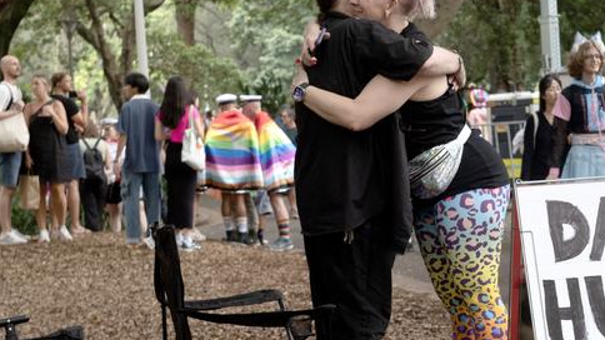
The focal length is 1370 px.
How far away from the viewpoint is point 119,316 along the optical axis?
9685 millimetres

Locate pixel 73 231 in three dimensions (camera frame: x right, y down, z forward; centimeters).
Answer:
(-267, 72, 1599)

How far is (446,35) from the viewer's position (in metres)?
41.8

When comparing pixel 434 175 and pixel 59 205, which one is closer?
pixel 434 175

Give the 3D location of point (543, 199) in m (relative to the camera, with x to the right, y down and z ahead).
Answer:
(0.86, 0.11, 4.88)

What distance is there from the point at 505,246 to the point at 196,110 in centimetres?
349

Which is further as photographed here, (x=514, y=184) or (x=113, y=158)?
(x=113, y=158)

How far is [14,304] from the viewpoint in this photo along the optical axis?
34.9 feet

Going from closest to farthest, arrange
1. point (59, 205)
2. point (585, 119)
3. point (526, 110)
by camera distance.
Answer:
point (585, 119)
point (59, 205)
point (526, 110)

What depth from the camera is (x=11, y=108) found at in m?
13.3

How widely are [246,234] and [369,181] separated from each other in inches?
440

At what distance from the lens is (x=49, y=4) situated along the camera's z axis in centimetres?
3355

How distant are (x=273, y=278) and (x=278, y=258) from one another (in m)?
1.78

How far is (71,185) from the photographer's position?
15163mm

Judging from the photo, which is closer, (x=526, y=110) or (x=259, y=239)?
(x=259, y=239)

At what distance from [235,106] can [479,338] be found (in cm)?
1082

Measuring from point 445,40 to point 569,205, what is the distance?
126ft

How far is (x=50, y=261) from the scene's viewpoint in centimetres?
1266

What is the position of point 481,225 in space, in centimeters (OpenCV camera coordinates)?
(68, 21, 517)

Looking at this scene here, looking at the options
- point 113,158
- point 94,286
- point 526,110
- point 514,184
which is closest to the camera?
point 514,184

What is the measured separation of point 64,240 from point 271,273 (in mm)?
3058

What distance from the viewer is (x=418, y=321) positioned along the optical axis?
8.94m

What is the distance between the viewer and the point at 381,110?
477 centimetres
